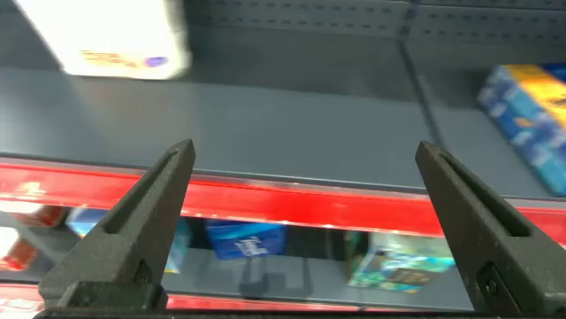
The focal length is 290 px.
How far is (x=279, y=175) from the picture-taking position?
281 millimetres

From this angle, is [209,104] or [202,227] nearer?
[209,104]

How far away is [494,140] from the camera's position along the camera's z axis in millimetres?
327

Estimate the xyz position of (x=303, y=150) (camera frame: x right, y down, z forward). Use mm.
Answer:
(24, -8, 303)

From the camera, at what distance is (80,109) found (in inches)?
13.02

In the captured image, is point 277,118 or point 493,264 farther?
point 277,118

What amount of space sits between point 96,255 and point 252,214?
0.713 feet

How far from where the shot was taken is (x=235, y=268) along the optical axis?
2.098 feet

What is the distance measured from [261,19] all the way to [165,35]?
181 millimetres

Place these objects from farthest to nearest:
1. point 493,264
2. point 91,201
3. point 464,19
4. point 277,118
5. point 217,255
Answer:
point 217,255 > point 464,19 > point 277,118 > point 91,201 > point 493,264

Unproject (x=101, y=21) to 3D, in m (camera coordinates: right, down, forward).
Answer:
(-0.194, -0.147, 0.314)

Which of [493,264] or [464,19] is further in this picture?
[464,19]

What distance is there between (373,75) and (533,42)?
0.977ft

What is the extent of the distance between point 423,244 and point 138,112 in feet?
1.50

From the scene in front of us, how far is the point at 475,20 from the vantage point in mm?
447

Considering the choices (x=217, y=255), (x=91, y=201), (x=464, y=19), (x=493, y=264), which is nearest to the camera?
(x=493, y=264)

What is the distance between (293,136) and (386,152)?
0.326 feet

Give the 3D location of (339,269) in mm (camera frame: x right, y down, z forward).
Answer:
(130, 248, 645)

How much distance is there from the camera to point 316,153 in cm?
30.1

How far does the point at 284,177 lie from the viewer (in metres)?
0.28

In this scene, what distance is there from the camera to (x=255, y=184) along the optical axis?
0.912 feet

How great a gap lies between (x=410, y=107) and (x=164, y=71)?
1.006 feet

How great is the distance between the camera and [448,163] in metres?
0.11
